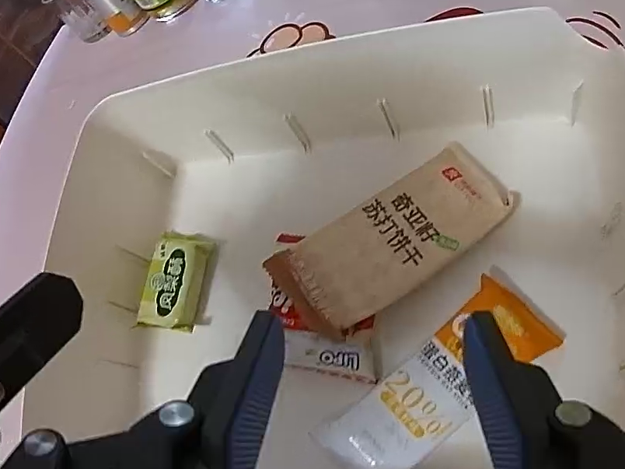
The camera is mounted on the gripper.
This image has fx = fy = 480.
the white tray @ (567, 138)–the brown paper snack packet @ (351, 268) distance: 6 in.
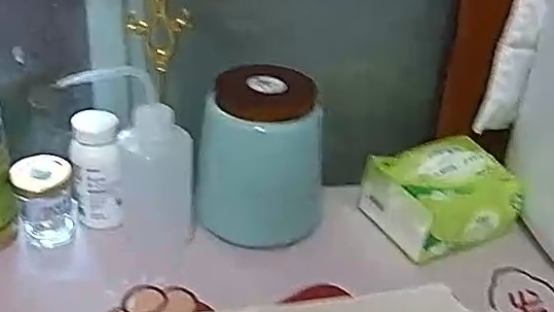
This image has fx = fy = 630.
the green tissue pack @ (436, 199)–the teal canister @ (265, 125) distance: 6 in.
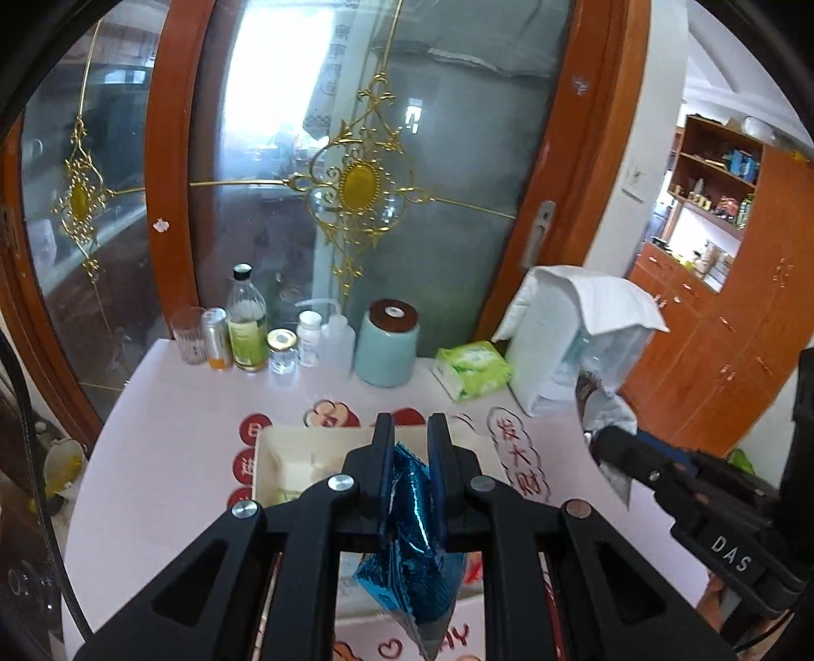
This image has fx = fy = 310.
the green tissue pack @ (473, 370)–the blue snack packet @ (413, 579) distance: 20 in.
